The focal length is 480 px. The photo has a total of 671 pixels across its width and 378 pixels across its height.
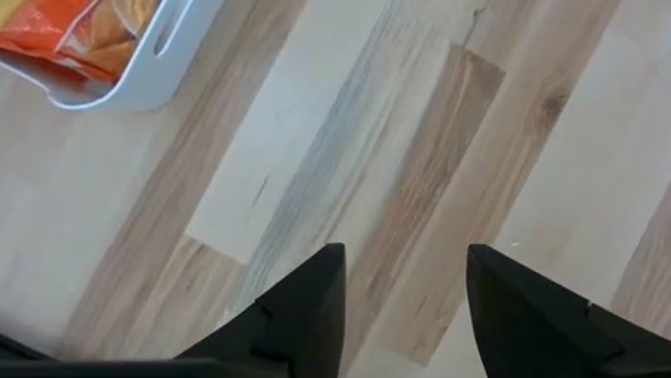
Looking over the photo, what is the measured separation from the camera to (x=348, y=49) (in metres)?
0.300

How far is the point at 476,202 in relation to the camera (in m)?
0.302

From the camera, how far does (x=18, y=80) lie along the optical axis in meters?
0.297

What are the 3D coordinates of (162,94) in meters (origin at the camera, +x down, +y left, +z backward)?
(-0.054, 0.100, -0.280)

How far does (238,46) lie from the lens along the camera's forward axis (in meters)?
0.299

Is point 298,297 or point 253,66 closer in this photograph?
point 298,297

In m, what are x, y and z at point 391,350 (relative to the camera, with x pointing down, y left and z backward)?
(0.103, -0.036, -0.304)

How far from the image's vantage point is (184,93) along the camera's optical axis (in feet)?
0.982

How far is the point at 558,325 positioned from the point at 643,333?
0.011 metres

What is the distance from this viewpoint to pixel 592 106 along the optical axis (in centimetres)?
30.1

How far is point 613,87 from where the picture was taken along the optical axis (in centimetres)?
30.0

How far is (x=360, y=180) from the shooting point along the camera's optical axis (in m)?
0.302

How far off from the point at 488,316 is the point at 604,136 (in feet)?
0.864

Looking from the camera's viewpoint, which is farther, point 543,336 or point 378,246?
point 378,246

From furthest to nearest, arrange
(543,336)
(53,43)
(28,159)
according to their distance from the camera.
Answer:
1. (28,159)
2. (53,43)
3. (543,336)

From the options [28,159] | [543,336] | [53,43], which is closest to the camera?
[543,336]

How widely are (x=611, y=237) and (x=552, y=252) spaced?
41 mm

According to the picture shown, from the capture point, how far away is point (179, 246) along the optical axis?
0.301m

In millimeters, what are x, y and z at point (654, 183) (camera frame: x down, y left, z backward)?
(-4, -211, -301)

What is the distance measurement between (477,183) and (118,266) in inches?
9.12

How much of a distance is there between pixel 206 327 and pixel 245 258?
1.96 inches

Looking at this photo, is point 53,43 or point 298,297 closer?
point 298,297

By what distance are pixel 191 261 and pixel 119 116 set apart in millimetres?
99
